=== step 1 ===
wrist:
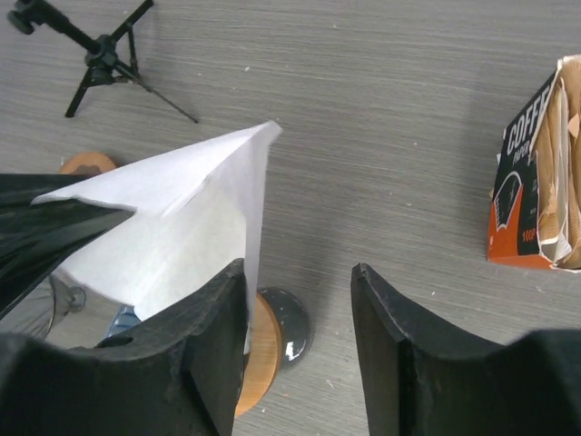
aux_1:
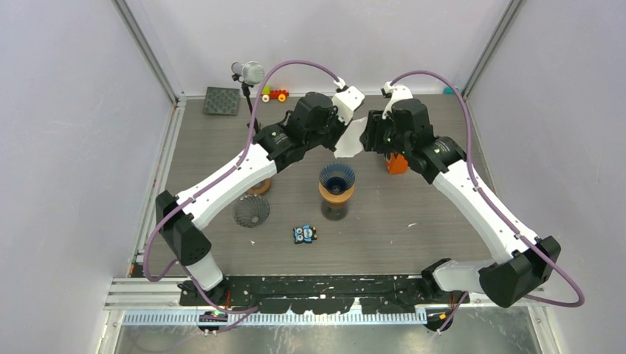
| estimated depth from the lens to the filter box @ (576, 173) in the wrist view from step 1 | 239 mm |
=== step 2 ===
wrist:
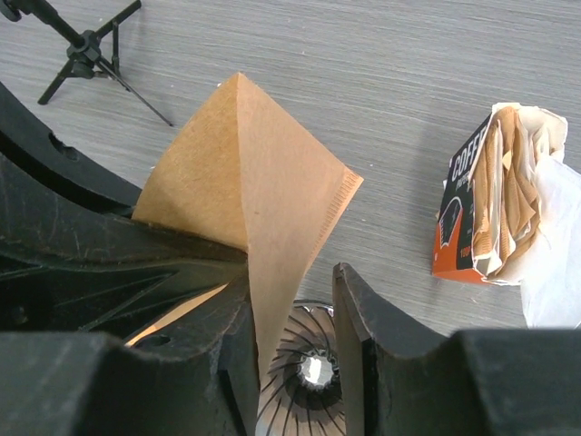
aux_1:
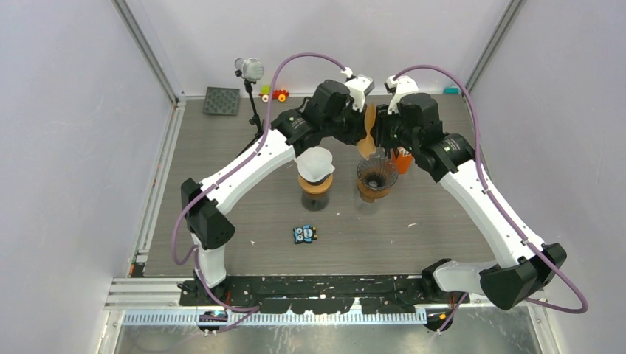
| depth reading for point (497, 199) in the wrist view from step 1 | 352 mm |
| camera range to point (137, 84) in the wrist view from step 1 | 509 mm |
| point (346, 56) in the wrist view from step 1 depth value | 438 mm |
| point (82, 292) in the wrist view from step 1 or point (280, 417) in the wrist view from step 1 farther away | point (82, 292) in the wrist view from step 1 |
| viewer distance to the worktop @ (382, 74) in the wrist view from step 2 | 466 mm |
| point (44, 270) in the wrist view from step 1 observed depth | 142 mm |
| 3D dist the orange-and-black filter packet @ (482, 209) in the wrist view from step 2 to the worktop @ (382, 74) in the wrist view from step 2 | 247 mm |
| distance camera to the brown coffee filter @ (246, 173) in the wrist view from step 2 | 114 mm |
